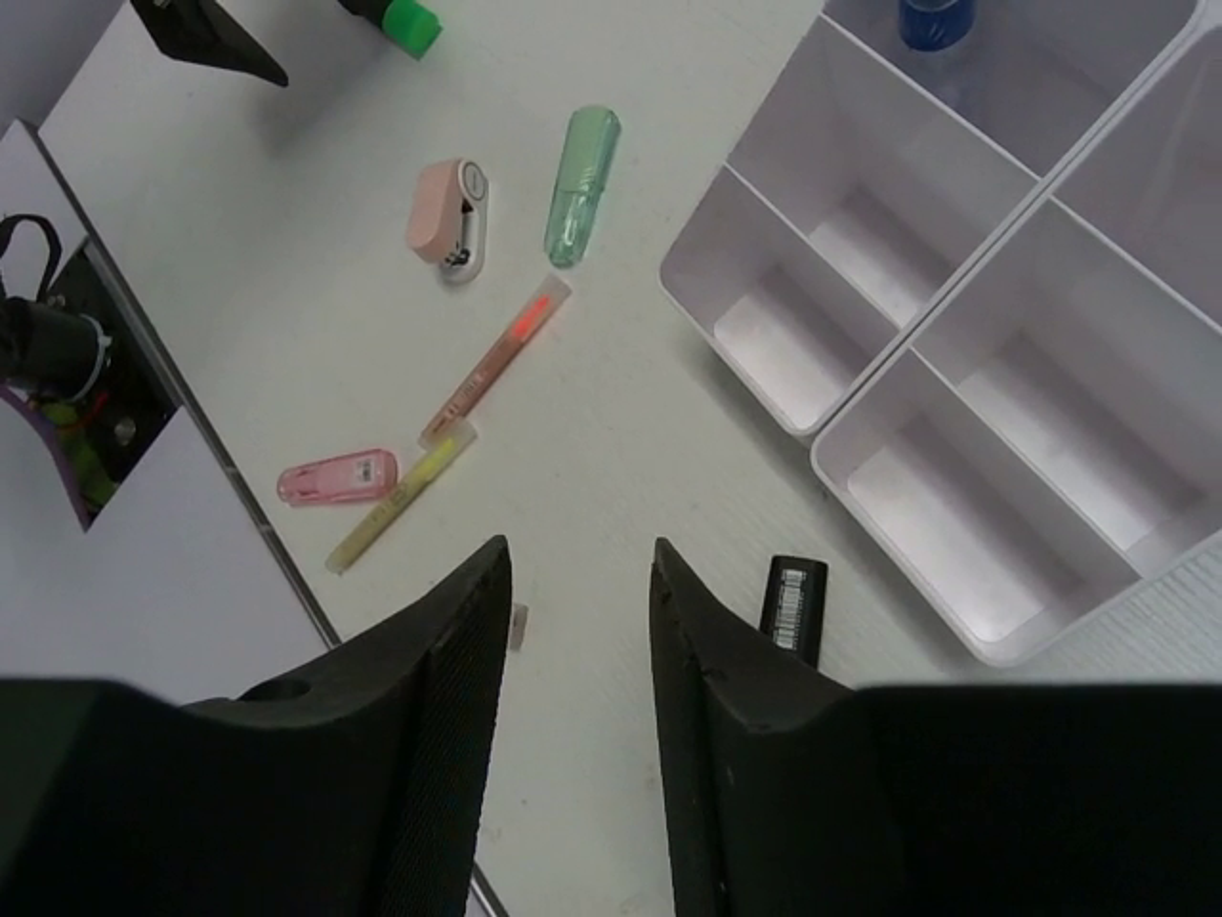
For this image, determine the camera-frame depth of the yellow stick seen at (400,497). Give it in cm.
Close to 41.5 cm.
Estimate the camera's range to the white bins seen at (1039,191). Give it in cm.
It's 20.4 cm away.
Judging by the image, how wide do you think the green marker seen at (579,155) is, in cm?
The green marker seen at (579,155): about 2.5 cm.
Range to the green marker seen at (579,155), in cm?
Approximately 39.6 cm.
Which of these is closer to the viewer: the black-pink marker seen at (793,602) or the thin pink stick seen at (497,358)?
The black-pink marker is closer.
